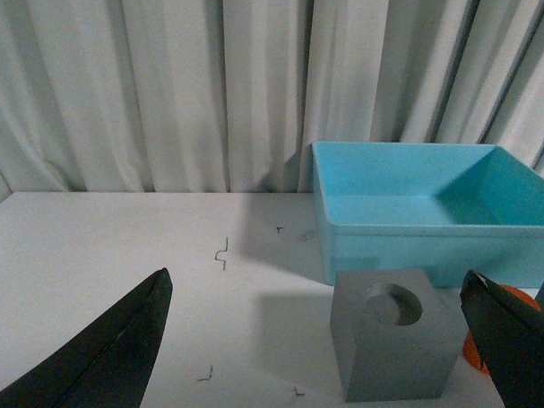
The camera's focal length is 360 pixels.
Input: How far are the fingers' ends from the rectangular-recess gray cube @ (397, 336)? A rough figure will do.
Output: roughly 23 centimeters
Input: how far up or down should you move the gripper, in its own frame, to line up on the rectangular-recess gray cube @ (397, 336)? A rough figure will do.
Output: 17 centimeters down
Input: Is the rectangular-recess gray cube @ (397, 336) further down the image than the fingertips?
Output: yes
